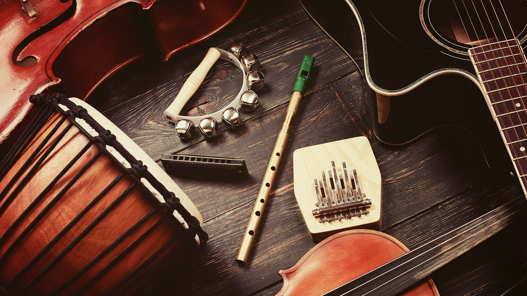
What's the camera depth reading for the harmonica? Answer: 53.0 cm
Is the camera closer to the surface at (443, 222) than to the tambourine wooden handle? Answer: Yes
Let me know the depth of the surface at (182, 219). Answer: 42.3 cm
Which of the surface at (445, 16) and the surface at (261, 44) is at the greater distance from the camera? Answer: The surface at (261, 44)
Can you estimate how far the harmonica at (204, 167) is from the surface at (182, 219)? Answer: 11.8 cm
